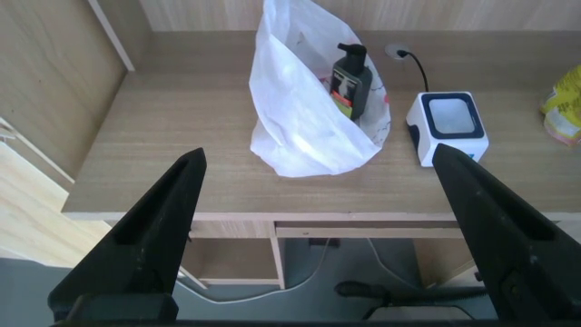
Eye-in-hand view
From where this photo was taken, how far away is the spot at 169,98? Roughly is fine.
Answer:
About 559 mm.
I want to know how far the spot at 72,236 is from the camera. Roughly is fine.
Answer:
About 728 mm.
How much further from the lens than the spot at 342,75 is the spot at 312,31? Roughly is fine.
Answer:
About 92 mm.
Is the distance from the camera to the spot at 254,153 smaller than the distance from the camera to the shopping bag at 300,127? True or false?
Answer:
False.
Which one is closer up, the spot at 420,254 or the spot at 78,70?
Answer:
The spot at 78,70.
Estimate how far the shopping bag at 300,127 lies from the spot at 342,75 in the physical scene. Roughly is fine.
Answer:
About 120 mm.
